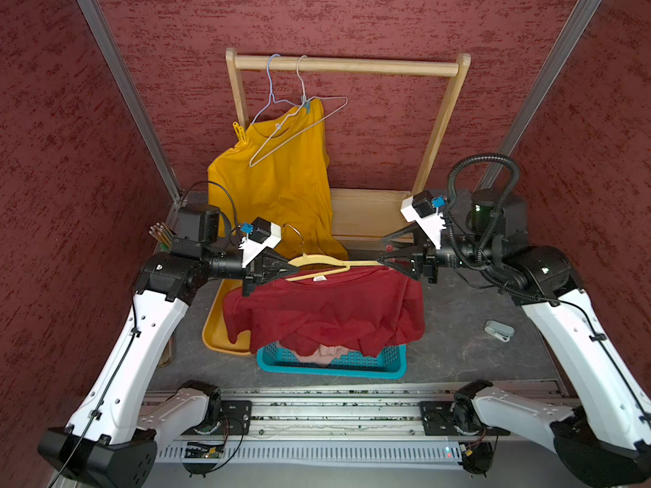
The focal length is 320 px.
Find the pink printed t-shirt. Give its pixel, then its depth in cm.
(324, 355), 80.8 cm
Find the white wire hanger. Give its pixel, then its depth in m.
(318, 121), 0.914 m
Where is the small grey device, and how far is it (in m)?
(494, 329), 0.878 m
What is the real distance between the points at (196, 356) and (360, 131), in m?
0.832
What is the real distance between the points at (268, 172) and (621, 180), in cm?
82.8
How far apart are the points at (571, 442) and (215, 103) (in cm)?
107.5
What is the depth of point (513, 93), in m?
0.953
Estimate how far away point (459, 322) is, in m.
0.915
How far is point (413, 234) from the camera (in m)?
0.569
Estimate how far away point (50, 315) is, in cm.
67.6
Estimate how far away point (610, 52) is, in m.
0.724
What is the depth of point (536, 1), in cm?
77.0
